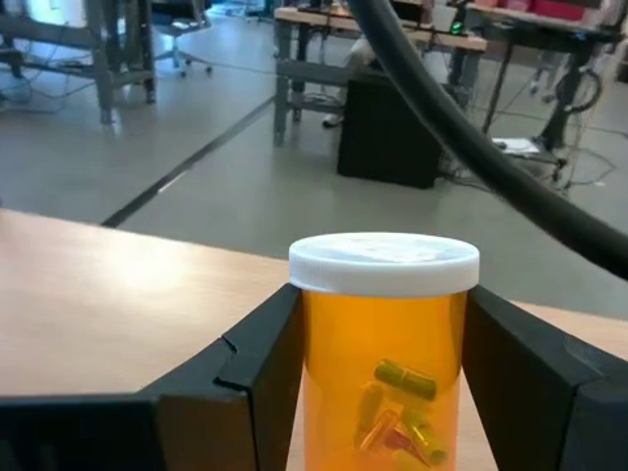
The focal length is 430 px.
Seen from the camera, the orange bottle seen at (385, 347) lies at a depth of 0.09 meters.
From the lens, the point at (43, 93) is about 3.06 meters away.
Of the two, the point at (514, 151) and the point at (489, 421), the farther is the point at (514, 151).
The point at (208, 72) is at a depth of 4.07 meters.
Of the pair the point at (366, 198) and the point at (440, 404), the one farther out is the point at (366, 198).
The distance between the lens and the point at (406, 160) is 2.31 meters.
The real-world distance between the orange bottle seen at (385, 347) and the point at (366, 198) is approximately 2.16 meters.
